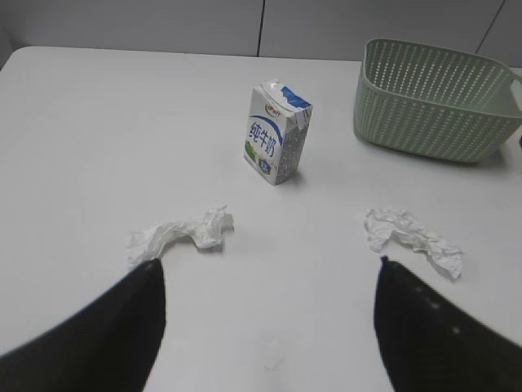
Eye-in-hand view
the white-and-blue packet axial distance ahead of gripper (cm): 32
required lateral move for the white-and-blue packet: right
